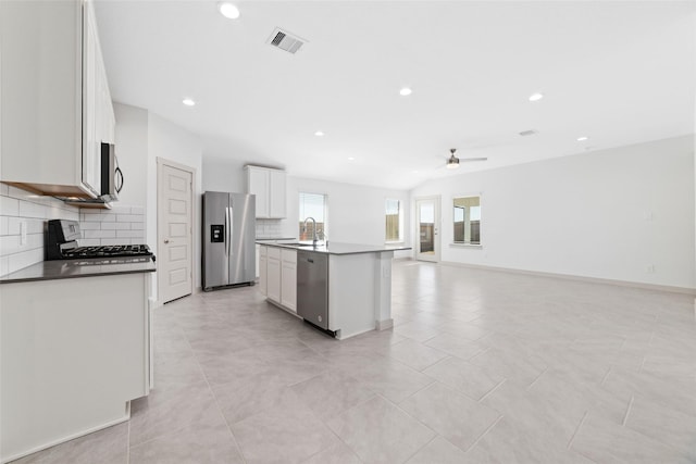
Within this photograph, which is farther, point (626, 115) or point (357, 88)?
point (626, 115)

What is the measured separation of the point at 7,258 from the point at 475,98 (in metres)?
4.31

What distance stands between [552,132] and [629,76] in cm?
173

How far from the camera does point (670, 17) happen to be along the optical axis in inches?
84.9

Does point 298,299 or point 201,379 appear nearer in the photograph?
point 201,379

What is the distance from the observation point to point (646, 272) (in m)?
5.14

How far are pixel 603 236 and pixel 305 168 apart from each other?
6.51 meters

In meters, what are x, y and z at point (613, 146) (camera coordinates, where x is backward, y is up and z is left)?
(-5.42, 1.68, -5.20)

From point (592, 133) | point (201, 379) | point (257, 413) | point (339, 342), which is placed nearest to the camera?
point (257, 413)

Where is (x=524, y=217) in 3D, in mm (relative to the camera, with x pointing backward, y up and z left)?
(-6727, 343, -4290)

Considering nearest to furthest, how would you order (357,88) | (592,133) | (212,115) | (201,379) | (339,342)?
1. (201,379)
2. (339,342)
3. (357,88)
4. (212,115)
5. (592,133)

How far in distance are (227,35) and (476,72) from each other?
2400 mm

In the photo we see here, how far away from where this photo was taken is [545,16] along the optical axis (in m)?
2.11

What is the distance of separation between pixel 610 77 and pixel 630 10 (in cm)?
116

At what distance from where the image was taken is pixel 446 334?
9.69ft

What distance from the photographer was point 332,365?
228 cm

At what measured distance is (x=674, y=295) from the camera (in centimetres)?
470

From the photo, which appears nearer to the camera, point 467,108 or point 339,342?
point 339,342

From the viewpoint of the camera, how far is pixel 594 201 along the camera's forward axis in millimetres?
5727

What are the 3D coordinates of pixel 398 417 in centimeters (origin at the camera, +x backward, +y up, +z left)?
(-164, -110, -30)

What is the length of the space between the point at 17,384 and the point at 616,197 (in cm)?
816

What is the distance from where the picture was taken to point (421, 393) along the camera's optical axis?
6.19ft

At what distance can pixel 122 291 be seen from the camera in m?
1.57
